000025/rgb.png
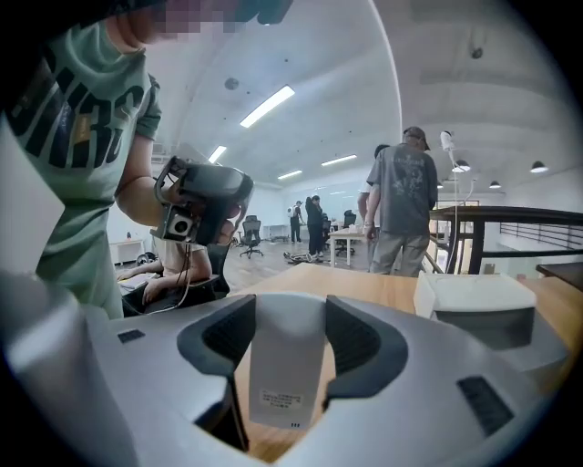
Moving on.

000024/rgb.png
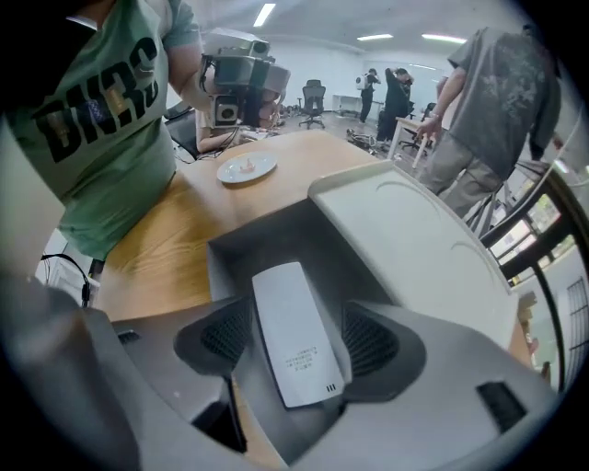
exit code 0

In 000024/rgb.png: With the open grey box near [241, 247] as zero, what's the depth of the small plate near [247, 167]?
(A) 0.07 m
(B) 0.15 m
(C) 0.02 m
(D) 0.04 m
(B)
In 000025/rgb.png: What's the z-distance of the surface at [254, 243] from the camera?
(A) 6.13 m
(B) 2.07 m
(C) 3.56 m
(C)
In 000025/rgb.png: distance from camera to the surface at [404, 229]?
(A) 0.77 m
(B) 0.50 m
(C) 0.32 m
(A)
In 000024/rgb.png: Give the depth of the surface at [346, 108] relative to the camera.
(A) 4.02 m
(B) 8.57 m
(A)
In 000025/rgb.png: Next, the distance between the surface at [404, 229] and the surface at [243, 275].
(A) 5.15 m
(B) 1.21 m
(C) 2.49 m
(C)
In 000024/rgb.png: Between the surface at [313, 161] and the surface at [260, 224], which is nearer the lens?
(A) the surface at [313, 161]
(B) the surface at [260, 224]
(B)
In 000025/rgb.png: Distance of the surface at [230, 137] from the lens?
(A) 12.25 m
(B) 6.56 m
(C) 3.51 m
(C)
